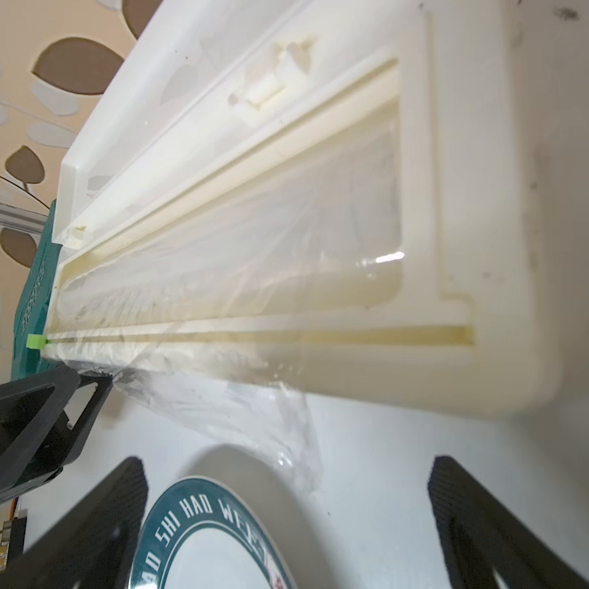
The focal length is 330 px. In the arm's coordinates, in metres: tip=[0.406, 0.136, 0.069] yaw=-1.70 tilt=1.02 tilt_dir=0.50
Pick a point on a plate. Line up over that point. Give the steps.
Plate: pixel (206, 545)
Spot straight below the gripper: (378, 457)
Error right in the picture ≈ -0.112 m
Error up in the picture ≈ -0.055 m
Picture right, in the arm's axes = (cos(yaw), sin(yaw)) = (cos(-1.70), sin(-1.70)) = (-0.129, -0.992)
Picture up, in the arm's axes = (-sin(yaw), cos(yaw)) = (0.992, -0.129)
Move = error right × picture right + error up × picture up = -0.112 × (-0.129, -0.992) + (-0.055) × (0.992, -0.129) = (-0.040, 0.118) m
Goal = tip + move = (0.406, 0.136) + (-0.040, 0.118) = (0.366, 0.254) m
Distance to move = √((-0.040)² + 0.118²) = 0.125 m
Lined up before the move (within 0.02 m)? 0.125 ≥ 0.02, so no
